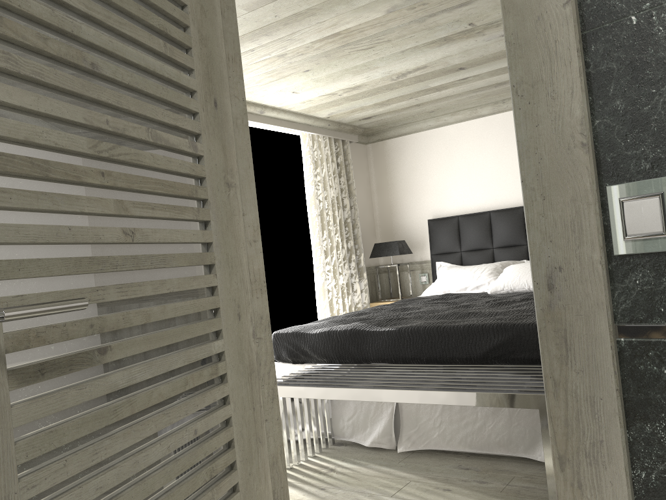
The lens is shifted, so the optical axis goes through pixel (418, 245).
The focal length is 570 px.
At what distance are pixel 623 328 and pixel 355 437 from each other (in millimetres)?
3103

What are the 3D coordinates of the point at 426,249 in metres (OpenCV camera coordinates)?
(0.11, 0.05, 6.88)

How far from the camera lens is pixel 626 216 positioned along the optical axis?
102 centimetres

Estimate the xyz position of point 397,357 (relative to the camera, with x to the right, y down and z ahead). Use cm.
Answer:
(-14, 72, 369)

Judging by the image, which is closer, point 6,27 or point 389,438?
point 6,27

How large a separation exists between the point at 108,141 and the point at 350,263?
522 centimetres

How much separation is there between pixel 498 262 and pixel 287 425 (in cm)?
311

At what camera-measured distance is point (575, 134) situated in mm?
1070

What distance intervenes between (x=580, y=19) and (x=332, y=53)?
343 cm

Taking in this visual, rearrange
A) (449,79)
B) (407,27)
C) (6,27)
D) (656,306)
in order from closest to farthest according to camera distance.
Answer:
1. (656,306)
2. (6,27)
3. (407,27)
4. (449,79)

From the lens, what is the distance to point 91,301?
121cm

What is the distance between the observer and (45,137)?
3.74 ft

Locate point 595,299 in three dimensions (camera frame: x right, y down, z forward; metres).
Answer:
(0.33, 0.10, 1.06)

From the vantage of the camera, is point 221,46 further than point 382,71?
No

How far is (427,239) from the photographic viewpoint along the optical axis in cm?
687

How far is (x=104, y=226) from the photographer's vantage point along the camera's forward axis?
127 cm

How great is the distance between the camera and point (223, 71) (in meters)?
1.90

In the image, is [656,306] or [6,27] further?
[6,27]

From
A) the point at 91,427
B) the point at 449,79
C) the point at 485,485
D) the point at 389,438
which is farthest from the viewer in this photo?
the point at 449,79

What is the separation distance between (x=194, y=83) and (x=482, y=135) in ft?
16.4

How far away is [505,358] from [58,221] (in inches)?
101

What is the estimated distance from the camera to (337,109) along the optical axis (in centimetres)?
577

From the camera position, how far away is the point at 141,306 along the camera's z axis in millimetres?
1396
